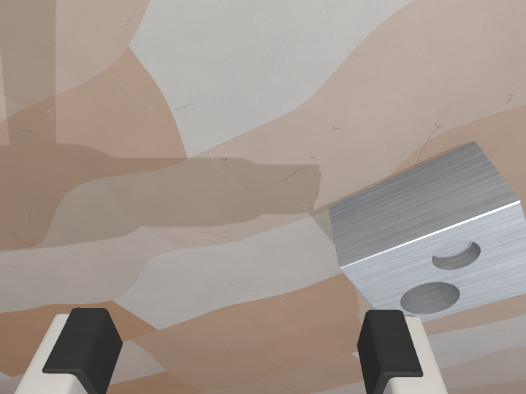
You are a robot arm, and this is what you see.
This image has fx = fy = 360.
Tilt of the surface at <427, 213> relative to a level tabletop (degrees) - 90°
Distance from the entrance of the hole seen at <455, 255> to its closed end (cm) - 0.7 centimeters
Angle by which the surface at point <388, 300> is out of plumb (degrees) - 90°
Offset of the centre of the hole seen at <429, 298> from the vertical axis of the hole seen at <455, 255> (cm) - 3.1 centimeters
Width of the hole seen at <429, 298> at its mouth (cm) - 2.6 centimeters
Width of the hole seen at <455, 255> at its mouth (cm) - 1.9 centimeters
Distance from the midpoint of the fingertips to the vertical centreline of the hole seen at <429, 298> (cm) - 9.4 centimeters
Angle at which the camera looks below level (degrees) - 49°
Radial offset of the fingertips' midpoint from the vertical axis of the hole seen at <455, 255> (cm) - 8.6 centimeters
